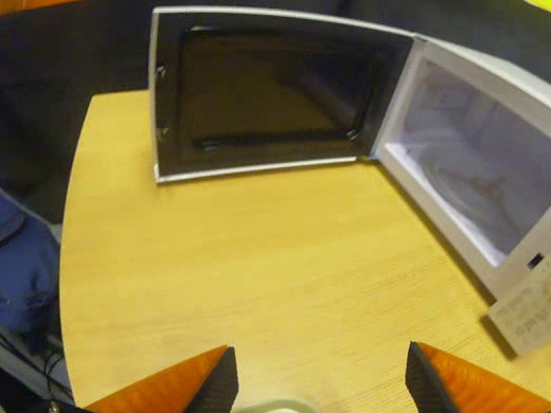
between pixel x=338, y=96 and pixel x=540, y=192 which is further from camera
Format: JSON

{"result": "pixel x=338, y=96"}

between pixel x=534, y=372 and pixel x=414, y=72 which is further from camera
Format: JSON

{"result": "pixel x=414, y=72"}

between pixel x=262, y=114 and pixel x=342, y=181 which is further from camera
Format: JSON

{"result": "pixel x=342, y=181"}

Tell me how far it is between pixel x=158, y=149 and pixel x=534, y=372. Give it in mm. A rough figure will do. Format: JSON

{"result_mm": 549}

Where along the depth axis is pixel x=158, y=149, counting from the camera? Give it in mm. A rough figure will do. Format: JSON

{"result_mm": 391}

